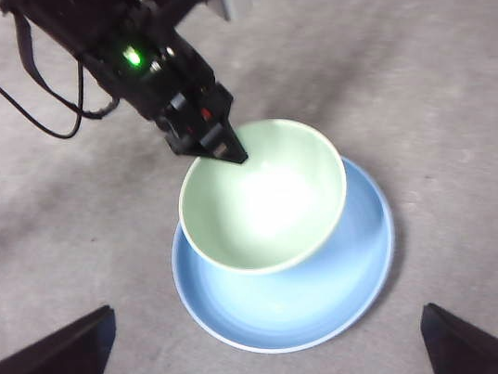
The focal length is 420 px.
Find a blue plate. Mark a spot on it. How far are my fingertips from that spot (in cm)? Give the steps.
Where the fingertips would meet: pixel (271, 318), depth: about 12.3 cm
Blue plate: pixel (292, 309), depth: about 36.3 cm
Ahead = object depth - fingertip depth = 36.3 - 12.3 = 24.0 cm
Right of the fingertips: about 2.0 cm
Down from the fingertips: about 5.0 cm
Total distance = sqrt(ahead^2 + right^2 + down^2) = sqrt(24.0^2 + 2.0^2 + 5.0^2) = 24.6 cm
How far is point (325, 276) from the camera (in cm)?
37.1
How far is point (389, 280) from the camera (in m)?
0.361
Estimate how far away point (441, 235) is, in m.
0.367
